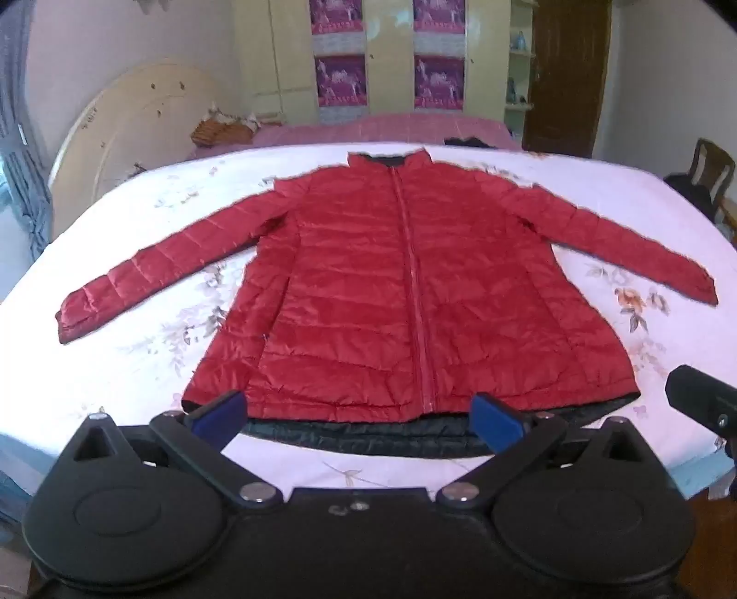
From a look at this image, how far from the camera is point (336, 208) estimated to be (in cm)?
53.6

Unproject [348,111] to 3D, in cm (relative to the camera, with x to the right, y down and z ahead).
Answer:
(-9.8, -152.4, 228.5)

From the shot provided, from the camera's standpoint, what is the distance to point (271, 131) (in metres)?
1.897

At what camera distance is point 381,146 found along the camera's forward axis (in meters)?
0.774

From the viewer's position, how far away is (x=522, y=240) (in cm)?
46.0

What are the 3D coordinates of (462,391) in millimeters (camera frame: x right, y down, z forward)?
(86, 67, 280)

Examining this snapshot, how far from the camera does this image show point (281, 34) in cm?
183.8

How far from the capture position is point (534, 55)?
1.959 m

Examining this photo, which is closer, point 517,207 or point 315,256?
point 315,256

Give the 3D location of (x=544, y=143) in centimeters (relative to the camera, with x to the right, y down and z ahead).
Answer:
(171.4, -160.1, 262.5)

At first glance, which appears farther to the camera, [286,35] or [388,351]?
[286,35]

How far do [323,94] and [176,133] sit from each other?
1.239 metres

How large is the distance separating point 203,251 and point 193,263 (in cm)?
3.0

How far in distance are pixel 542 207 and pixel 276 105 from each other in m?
2.437

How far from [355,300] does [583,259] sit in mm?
360

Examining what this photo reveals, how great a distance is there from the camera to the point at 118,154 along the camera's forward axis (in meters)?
1.065

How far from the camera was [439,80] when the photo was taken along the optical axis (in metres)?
2.055

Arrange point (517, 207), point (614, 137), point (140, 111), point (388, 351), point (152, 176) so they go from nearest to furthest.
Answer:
point (388, 351)
point (517, 207)
point (152, 176)
point (140, 111)
point (614, 137)

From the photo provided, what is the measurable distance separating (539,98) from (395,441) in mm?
3280

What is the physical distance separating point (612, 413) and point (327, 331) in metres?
0.307

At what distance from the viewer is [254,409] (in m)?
0.285

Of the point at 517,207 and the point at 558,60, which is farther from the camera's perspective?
the point at 558,60

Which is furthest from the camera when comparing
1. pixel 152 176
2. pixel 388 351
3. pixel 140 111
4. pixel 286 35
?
pixel 286 35
